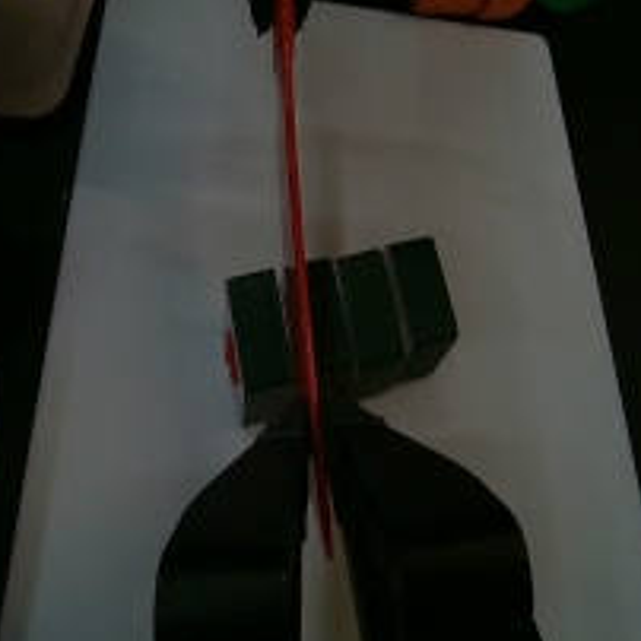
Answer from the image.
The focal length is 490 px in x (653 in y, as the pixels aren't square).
Question: What is the depth value of pixel (195, 388)?
Answer: 184 millimetres.

Question: How far are pixel (36, 33) and pixel (150, 33) from each other?
Answer: 53 millimetres.

Question: From this vantage point, how far off is pixel (201, 461)?
Answer: 175 millimetres.

Question: Measure pixel (201, 461) to pixel (144, 423), straight line.
Answer: 24 millimetres.

Question: How far is pixel (195, 388) from pixel (493, 429)?
Answer: 117 millimetres.

Question: how much deeper in the frame is pixel (585, 80) than pixel (36, 33)
Answer: 41 millimetres.

Question: depth from camera for pixel (493, 429)
Answer: 194 millimetres.

Question: Of pixel (150, 33) and pixel (144, 423), is the latter farther from the camera?
Answer: No.

